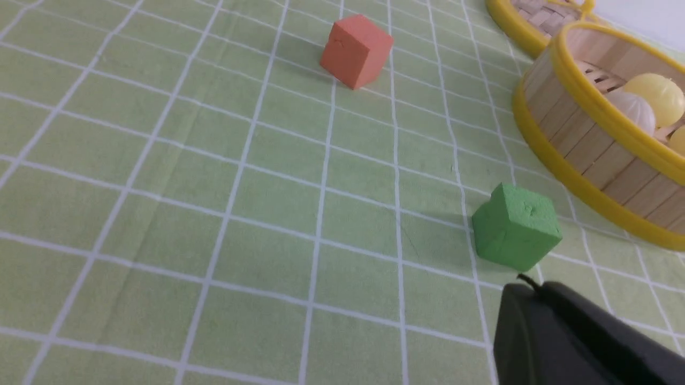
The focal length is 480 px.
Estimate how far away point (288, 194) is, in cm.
25.7
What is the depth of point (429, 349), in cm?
22.5
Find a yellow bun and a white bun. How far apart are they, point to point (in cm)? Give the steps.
Yellow bun: at (655, 93), depth ≈ 41.6 cm
White bun: at (634, 113), depth ≈ 35.7 cm
Gap in the image plane ≈ 6.1 cm
Depth gap = 41.6 − 35.7 = 5.9 cm
Straight-line distance = √(gap in the image plane² + depth gap²) = √(6.1² + 5.9²) = 8.5 cm
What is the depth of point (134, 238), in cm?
20.7
